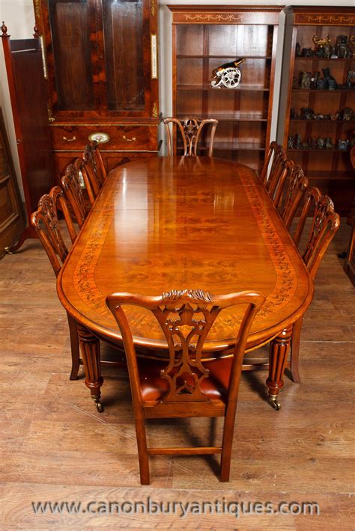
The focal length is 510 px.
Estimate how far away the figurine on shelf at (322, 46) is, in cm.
427.3
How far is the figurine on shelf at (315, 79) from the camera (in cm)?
439.1
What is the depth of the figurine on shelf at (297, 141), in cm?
453.5
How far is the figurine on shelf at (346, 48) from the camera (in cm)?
423.4
